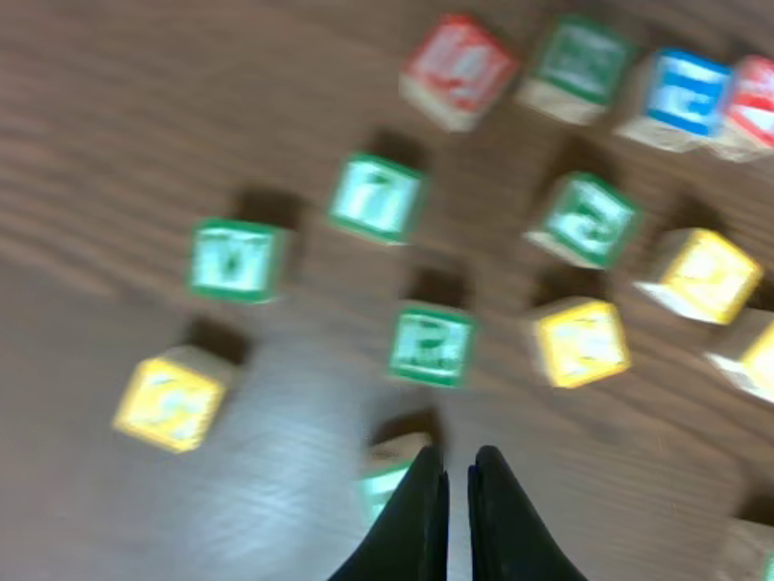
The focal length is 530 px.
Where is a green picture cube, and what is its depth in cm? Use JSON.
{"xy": [376, 200], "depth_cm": 20.5}
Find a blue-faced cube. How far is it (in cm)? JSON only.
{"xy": [673, 120], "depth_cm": 21.3}
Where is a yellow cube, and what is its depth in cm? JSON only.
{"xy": [576, 325], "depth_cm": 21.4}
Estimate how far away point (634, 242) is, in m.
0.246
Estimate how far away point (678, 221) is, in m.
0.247
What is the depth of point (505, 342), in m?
0.244
